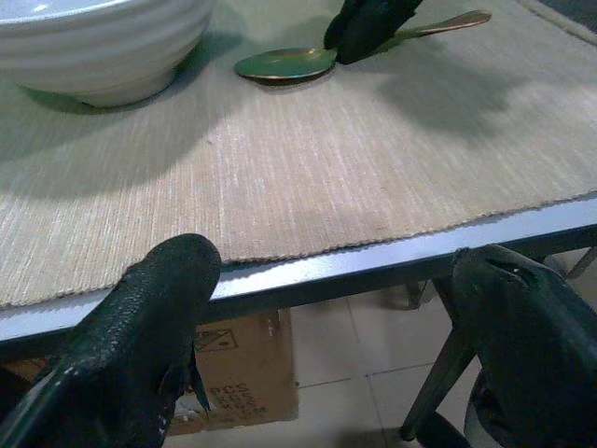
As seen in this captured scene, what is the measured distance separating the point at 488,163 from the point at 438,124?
0.105 ft

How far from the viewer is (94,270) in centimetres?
14.6

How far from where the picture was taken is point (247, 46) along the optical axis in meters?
0.247

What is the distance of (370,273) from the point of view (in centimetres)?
14.0

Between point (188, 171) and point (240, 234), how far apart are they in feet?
0.154

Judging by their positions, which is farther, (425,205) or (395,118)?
(395,118)

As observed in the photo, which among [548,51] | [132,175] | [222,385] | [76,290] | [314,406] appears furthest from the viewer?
[314,406]

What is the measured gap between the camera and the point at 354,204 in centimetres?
15.7

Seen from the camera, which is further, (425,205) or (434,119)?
(434,119)

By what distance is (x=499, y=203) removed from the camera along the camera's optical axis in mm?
151

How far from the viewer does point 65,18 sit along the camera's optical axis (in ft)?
0.459

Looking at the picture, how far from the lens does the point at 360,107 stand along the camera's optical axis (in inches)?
7.69

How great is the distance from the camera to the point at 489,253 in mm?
87

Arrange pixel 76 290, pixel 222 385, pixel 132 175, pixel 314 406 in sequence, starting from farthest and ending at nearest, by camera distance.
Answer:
pixel 314 406 → pixel 222 385 → pixel 132 175 → pixel 76 290

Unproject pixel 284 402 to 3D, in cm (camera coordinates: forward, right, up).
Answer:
(70.3, -2.9, -32.9)

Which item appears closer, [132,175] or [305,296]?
[305,296]

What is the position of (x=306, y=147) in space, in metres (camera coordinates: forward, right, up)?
(0.180, 0.003, 0.036)

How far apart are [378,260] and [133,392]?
0.099m

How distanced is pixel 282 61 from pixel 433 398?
1.761 ft

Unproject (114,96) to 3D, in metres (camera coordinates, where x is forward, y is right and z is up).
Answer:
(0.205, -0.101, 0.070)

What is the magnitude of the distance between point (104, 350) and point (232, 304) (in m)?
0.084

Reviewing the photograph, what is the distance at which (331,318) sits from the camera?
855 millimetres

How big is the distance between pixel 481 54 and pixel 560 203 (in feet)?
0.368
